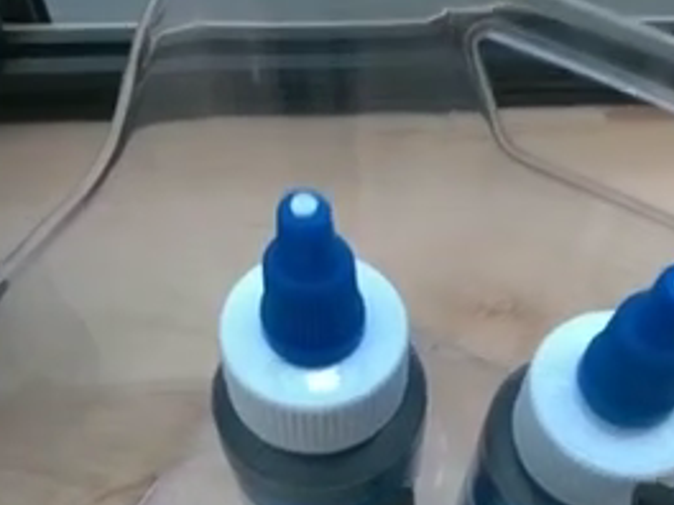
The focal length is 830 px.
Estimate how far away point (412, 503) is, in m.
0.098
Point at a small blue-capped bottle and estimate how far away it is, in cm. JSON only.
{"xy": [317, 378], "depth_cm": 11.3}
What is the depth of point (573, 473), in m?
0.114
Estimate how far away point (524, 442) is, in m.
0.120
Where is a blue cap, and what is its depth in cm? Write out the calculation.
Pixel: (312, 312)
Edges: (264, 278), (356, 278)
Size in pixels = 356 - 264 = 92 px
True size ~ 1.1 cm
Distance from the camera = focal length * true size / size in pixels = 830 * 1.1 / 92 = 9.9 cm
